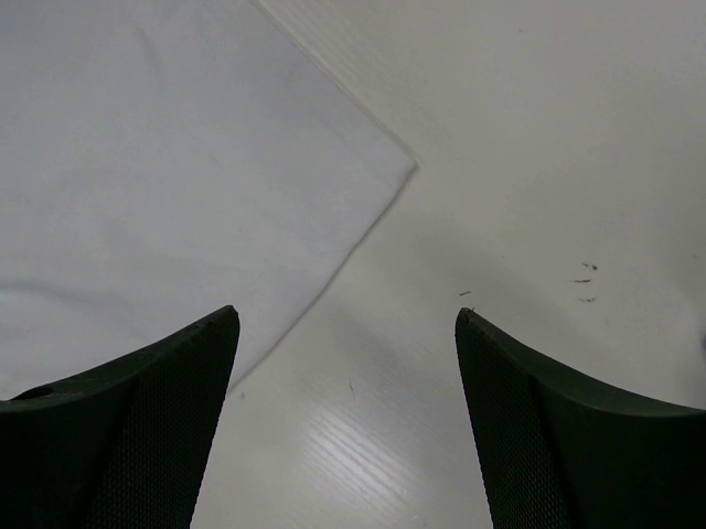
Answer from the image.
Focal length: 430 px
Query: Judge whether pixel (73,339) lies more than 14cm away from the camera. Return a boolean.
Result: True
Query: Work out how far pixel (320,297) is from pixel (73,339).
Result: ~16cm.
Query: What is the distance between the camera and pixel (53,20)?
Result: ~25cm.
